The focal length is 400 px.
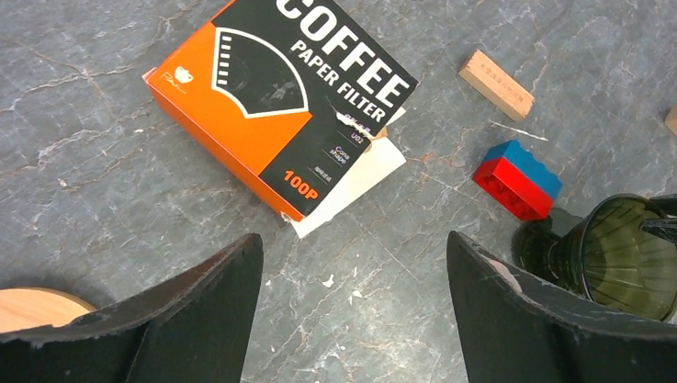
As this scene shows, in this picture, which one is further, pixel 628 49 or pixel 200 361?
pixel 628 49

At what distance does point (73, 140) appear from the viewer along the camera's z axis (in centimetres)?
28.1

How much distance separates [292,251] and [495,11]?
0.305m

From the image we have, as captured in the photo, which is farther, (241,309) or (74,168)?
(74,168)

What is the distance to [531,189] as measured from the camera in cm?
33.1

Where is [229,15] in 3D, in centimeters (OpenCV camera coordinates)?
(-7.1, -11.4, 26.1)

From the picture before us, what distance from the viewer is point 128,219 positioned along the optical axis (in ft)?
0.928

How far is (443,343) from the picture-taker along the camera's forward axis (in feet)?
1.074

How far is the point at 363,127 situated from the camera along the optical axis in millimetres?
269

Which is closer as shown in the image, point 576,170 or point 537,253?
point 537,253

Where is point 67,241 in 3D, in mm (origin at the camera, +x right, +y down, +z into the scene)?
(-181, 33, 273)

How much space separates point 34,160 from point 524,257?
389 millimetres

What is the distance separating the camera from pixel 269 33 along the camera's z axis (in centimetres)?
26.7

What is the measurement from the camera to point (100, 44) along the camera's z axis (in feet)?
0.962

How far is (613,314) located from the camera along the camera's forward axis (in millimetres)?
74

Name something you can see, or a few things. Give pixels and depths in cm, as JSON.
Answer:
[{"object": "coffee filter", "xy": [359, 175], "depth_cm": 32.1}, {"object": "dripper", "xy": [628, 256], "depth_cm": 31.9}, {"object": "orange-and-black COFFEE packet", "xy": [284, 86], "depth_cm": 26.5}]

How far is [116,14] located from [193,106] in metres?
0.118

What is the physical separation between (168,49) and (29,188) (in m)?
0.134
